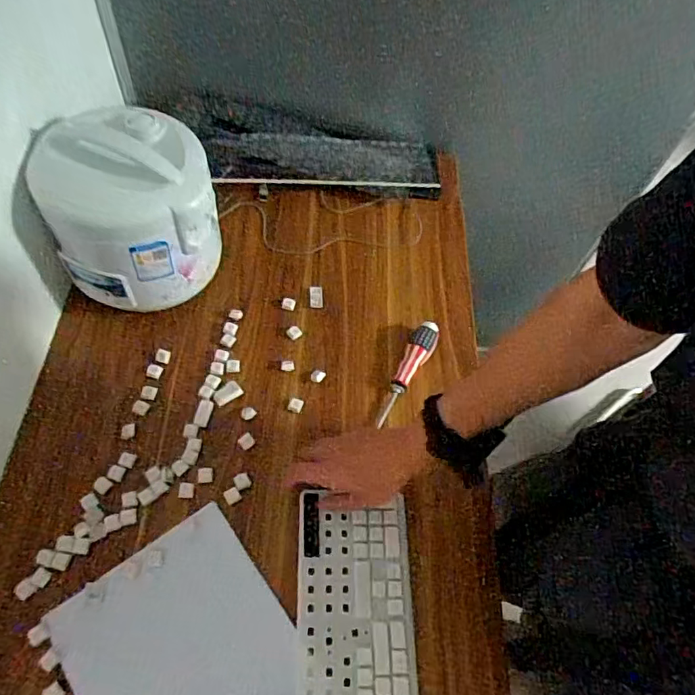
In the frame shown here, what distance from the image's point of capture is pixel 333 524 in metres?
0.630

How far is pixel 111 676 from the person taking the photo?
0.536 metres

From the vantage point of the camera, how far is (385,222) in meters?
0.945

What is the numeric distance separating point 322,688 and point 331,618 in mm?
65

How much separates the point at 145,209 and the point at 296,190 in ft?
1.083

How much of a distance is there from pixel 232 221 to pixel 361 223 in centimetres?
22.5

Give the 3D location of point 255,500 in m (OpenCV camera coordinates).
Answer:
(-0.111, 0.185, 0.641)

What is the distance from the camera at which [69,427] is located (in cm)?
67.8

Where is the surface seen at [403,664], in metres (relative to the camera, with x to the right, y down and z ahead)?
(0.060, 0.337, 0.563)

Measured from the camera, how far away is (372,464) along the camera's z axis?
652 mm

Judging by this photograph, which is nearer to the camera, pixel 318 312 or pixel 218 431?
pixel 218 431

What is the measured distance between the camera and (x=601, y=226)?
42.37 inches

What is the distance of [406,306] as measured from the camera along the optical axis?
938 millimetres

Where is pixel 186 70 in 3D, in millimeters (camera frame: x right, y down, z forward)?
(-261, -448, 859)

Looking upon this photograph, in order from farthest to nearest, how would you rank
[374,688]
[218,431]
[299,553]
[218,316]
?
[218,316] > [218,431] > [299,553] > [374,688]

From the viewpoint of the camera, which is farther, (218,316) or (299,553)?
(218,316)

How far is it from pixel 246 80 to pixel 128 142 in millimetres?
310

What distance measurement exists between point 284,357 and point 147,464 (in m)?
0.226

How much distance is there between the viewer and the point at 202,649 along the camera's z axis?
21.93 inches

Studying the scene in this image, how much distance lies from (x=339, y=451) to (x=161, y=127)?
1.526 ft

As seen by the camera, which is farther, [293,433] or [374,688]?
[293,433]

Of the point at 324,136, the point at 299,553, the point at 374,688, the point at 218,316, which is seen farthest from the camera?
the point at 324,136

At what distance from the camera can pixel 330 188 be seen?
89.7 centimetres
